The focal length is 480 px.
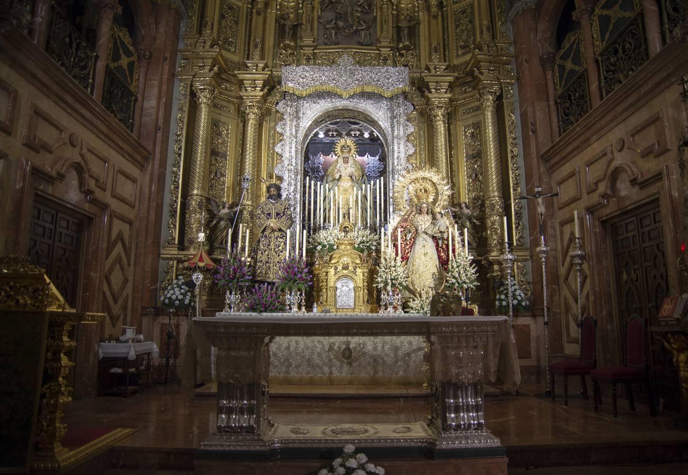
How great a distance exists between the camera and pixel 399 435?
3955 millimetres

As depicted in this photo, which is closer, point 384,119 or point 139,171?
point 139,171

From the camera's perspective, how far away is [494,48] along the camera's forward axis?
9.84 m

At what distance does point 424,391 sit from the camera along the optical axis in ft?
20.4

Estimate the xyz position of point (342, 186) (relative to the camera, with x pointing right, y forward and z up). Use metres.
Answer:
(-0.03, 9.49, 1.03)

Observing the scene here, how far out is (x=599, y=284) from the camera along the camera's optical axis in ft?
23.6

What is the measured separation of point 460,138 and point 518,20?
258 centimetres

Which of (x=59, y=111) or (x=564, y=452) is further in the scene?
(x=59, y=111)

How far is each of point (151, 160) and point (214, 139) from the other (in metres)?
1.49

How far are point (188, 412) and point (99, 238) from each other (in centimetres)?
325

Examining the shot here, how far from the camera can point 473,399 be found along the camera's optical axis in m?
3.99

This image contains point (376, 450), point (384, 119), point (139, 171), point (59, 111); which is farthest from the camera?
point (384, 119)

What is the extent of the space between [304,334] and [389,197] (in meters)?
6.25

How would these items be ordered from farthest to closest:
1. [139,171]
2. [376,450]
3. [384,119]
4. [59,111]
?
[384,119]
[139,171]
[59,111]
[376,450]

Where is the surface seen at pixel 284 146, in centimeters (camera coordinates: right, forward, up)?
(-129, 1027, 196)

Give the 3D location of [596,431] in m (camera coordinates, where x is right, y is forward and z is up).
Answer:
(2.41, 4.54, -1.85)

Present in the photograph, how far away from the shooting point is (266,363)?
452cm

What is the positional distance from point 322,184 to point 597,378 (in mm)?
6173

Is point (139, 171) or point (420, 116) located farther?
point (420, 116)

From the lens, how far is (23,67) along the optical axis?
17.8 feet

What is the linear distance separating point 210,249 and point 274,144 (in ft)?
8.96

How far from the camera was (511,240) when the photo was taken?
8961mm

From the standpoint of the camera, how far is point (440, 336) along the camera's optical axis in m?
4.04
